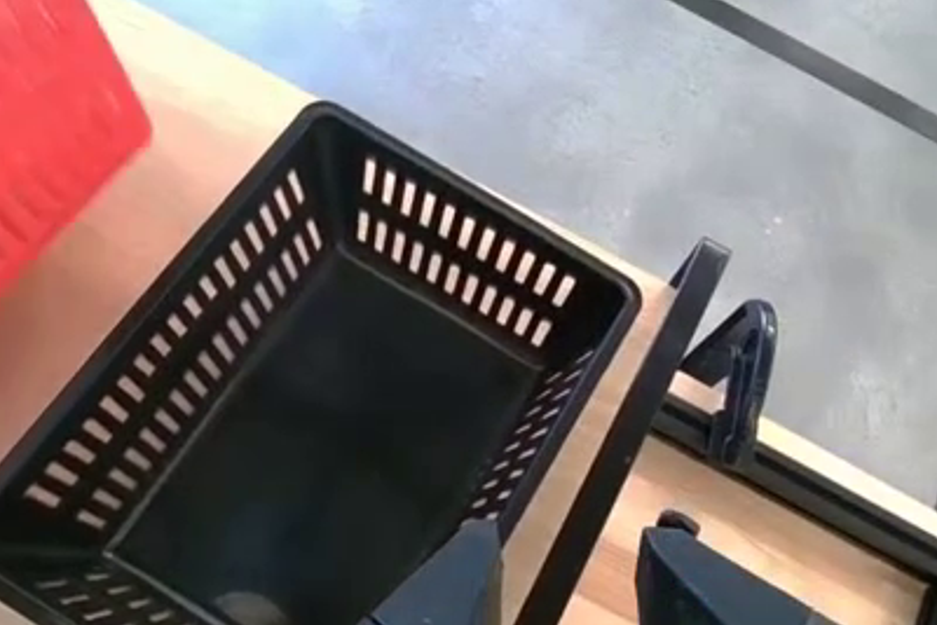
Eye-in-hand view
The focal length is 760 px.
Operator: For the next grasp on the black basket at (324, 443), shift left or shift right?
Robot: Left
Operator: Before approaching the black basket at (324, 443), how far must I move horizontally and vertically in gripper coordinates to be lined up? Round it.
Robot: Left by 0.07 m, down by 0.04 m
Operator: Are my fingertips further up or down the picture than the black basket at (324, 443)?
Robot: Down
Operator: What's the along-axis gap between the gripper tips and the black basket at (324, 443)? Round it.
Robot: Around 0.13 m
